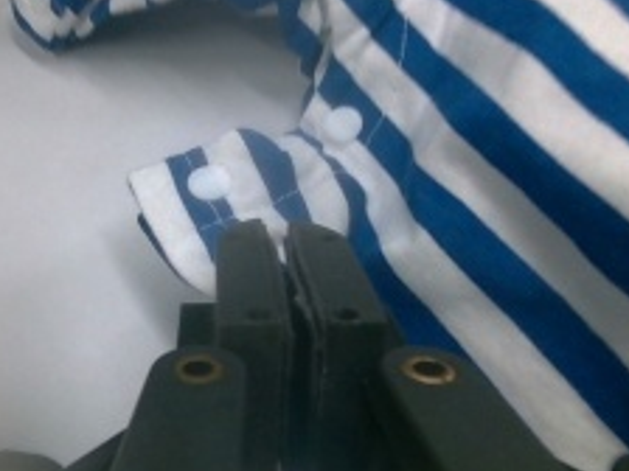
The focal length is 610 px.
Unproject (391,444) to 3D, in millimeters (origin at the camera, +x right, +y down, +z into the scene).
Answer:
(8, 22, 67)

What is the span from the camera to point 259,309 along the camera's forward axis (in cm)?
7.9

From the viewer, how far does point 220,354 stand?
70mm

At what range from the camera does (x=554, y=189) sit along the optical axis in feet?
0.473

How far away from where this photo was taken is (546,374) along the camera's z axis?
136 mm

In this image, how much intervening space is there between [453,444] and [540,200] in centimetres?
9.8

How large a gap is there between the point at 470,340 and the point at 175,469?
10.6 cm

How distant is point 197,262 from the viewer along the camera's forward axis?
0.413 ft

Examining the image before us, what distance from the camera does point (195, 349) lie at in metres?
0.071

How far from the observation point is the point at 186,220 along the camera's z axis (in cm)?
13.6

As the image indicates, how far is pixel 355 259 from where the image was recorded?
3.70 inches

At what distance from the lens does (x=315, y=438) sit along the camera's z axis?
0.078 meters

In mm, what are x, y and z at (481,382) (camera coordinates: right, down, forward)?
(18, 16, 71)

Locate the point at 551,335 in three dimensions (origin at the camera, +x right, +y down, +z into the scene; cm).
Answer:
(4.9, 2.1, 13.8)
